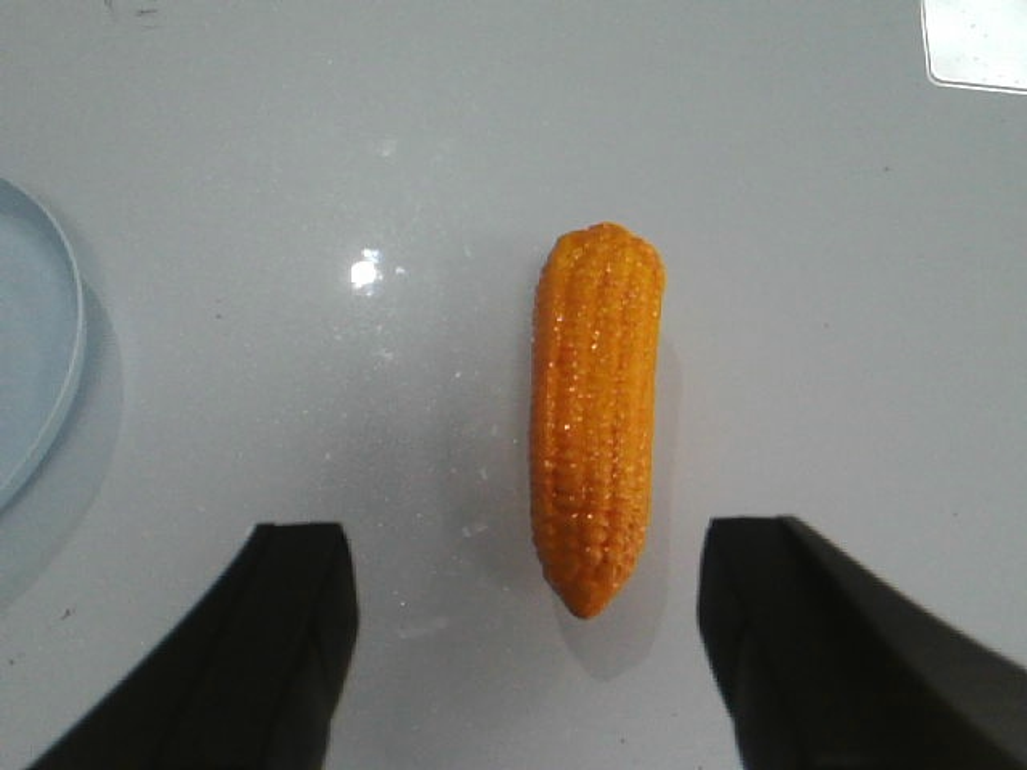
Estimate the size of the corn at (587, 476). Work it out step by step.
Real size ≈ 13.4 cm
Endpoints: (579, 615), (603, 224)
Size in pixels = √((603 - 579)² + (615 - 224)²) = 392 px
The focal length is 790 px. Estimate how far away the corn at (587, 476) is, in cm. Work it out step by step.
Depth = focal length · real size / size in pixels = 790 · 13.4 / 392 = 27.0 cm
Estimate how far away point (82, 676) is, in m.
0.260
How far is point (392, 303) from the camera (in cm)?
31.7
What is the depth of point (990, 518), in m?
0.281
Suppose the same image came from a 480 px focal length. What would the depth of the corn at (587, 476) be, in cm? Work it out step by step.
Depth = focal length · real size / size in pixels = 480 · 13.4 / 392 = 16.4 cm
